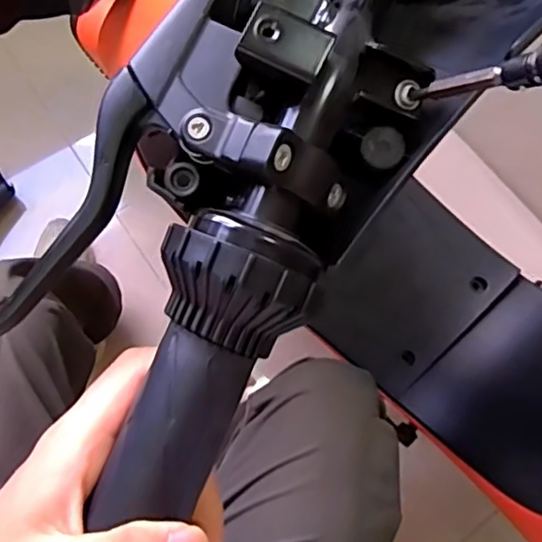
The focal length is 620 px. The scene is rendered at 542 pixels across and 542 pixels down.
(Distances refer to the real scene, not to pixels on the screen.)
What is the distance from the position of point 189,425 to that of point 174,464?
0.013 metres

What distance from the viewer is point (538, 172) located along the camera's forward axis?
120.5 centimetres

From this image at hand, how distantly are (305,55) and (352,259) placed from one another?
2.384 feet

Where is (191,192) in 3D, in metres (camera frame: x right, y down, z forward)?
(-0.029, -0.029, 0.219)

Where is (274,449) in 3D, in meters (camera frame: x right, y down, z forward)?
(-0.001, 0.179, 0.655)

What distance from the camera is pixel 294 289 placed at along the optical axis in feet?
0.654

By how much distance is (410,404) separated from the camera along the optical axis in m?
0.854

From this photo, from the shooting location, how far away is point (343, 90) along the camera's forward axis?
0.220 meters

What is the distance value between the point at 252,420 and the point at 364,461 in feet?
0.395

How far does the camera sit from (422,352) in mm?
884

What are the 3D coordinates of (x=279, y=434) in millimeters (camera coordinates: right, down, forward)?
(4, 165, 662)

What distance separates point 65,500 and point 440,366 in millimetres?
716

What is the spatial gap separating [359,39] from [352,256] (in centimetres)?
70.6

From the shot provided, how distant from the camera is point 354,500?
64.4cm

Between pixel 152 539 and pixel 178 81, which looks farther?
pixel 178 81

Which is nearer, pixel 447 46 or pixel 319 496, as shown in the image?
pixel 447 46

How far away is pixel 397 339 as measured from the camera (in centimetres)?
89.4

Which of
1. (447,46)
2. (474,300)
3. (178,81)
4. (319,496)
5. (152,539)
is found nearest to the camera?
(152,539)

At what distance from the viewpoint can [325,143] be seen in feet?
0.710

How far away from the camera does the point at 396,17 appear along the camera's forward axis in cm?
25.2

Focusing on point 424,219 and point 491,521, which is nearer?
point 424,219

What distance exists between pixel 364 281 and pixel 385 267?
0.035 metres

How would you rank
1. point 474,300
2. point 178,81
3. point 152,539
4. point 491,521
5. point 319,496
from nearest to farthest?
point 152,539 → point 178,81 → point 319,496 → point 474,300 → point 491,521
